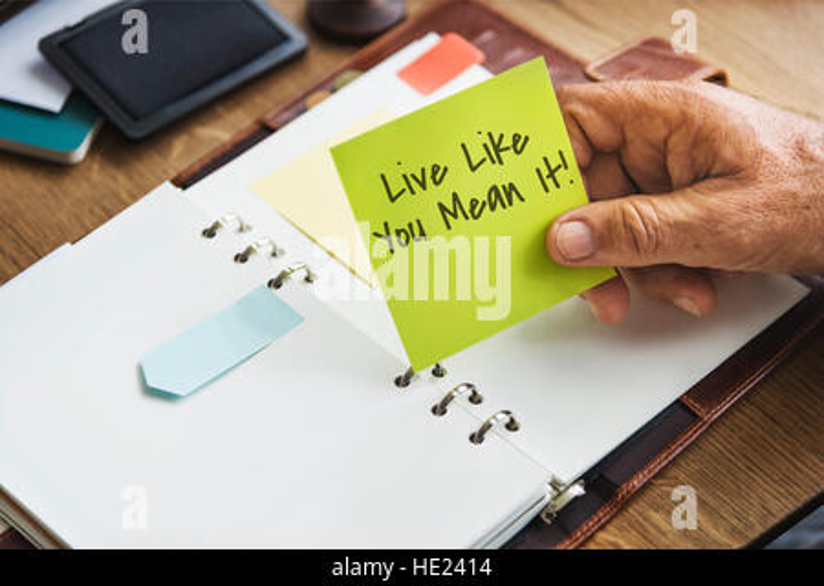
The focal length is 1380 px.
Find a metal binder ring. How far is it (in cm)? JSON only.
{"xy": [495, 422], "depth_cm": 39.5}
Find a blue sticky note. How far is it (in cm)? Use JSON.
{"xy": [218, 343], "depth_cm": 40.7}
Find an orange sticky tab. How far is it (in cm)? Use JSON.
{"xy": [442, 63], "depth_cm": 50.1}
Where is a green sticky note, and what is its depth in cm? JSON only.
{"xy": [467, 209], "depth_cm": 38.9}
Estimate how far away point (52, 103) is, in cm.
48.3
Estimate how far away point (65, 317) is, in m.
0.410
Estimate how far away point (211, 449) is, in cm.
38.4
